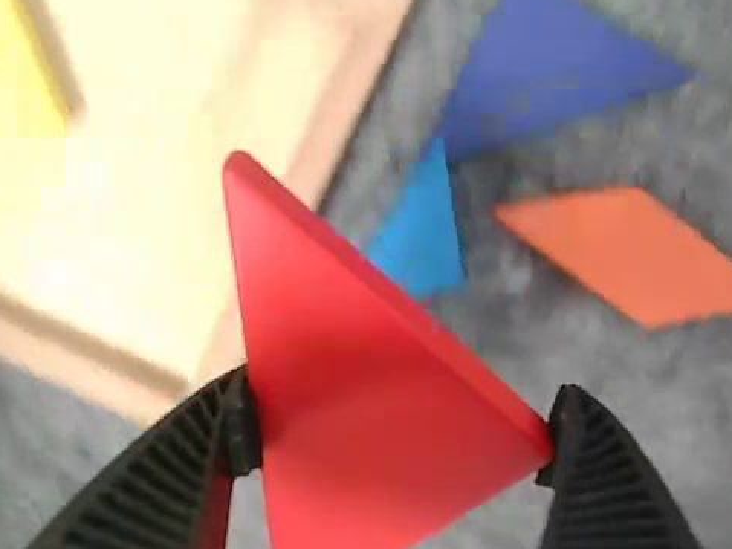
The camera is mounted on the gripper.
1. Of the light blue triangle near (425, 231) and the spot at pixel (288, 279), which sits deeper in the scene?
light blue triangle near (425, 231)
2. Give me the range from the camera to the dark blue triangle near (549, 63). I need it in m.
0.161
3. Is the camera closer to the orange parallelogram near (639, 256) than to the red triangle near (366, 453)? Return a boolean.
False
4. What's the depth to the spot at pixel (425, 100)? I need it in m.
0.169
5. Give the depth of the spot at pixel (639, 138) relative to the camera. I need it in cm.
17.2
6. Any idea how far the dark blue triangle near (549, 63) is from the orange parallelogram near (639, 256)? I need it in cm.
5.1
